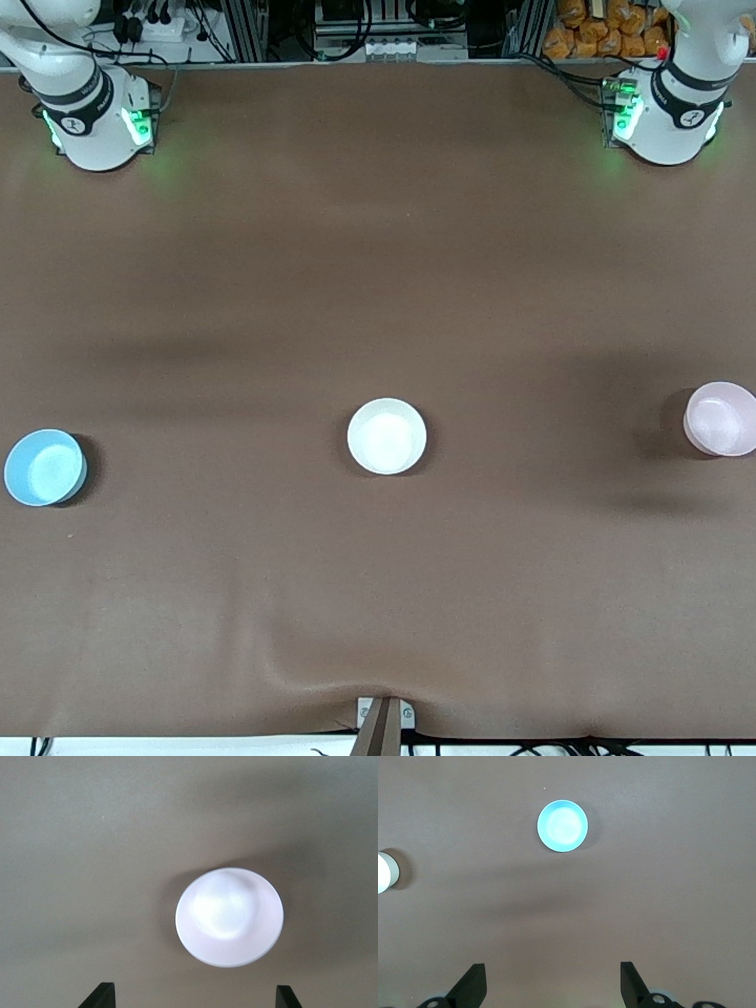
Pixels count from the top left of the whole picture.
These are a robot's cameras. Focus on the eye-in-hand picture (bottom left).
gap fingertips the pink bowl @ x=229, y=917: 18.0 cm
